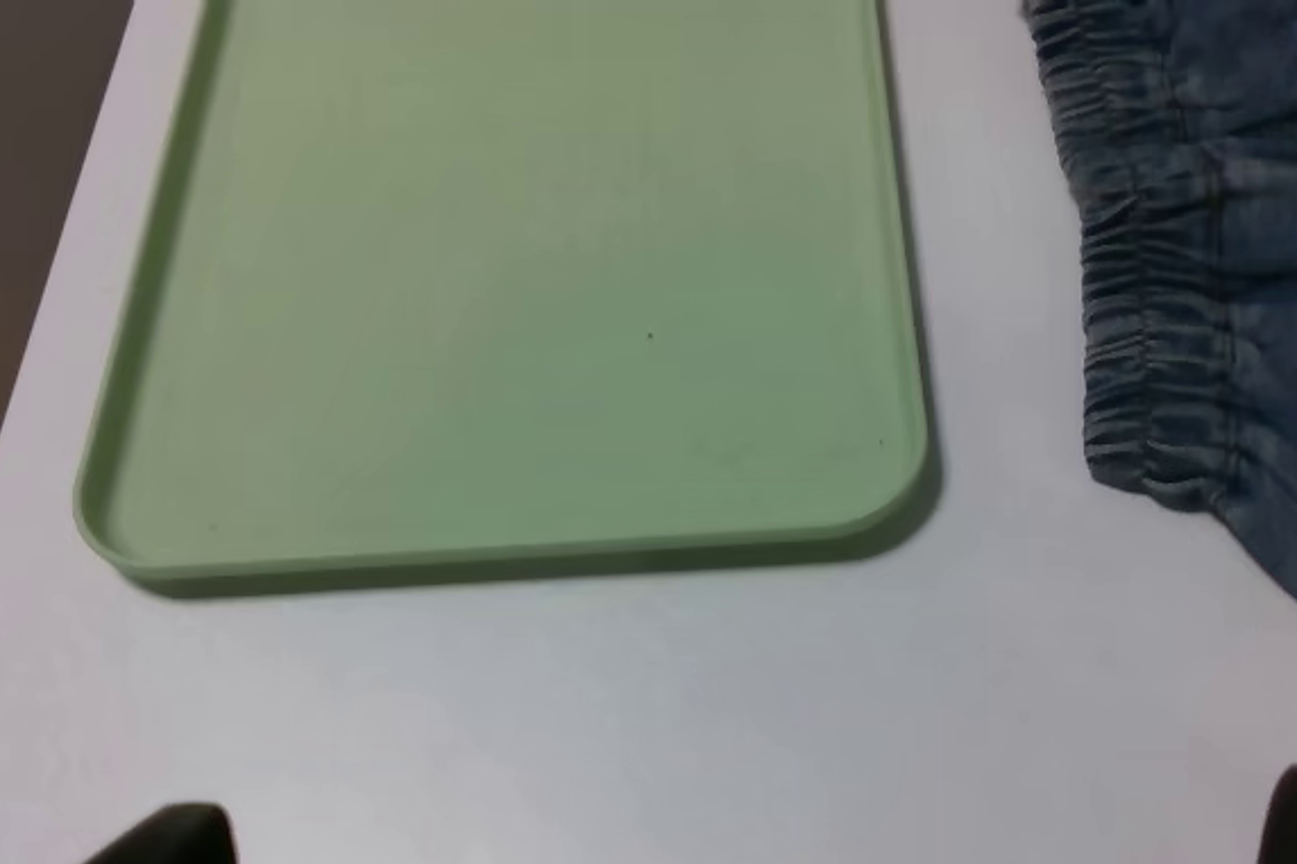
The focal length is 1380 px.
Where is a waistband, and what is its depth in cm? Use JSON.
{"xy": [1153, 291], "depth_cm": 41.3}
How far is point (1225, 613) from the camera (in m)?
0.36
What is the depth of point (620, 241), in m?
0.45
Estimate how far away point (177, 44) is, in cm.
53.1
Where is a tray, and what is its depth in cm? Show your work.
Position in the image: (522, 293)
Opposite edges: (130, 298), (914, 298)
Apparent span = 914 - 130 = 784 px
Physical span ≈ 25.4 cm
Depth = focal length * physical span / apparent span = 1380 * 25.4 / 784 = 44.7 cm
